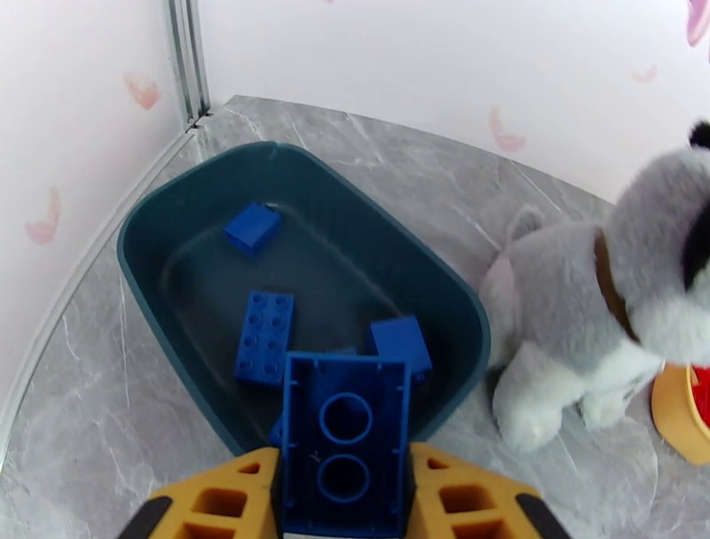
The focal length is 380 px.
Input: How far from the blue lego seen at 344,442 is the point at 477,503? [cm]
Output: 3.4cm
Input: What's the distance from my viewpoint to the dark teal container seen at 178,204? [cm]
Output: 26.6cm
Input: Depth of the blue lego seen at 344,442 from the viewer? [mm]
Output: 81mm
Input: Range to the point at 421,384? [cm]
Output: 23.6cm
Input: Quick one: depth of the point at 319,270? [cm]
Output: 29.2cm
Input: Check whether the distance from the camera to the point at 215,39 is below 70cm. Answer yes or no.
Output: Yes
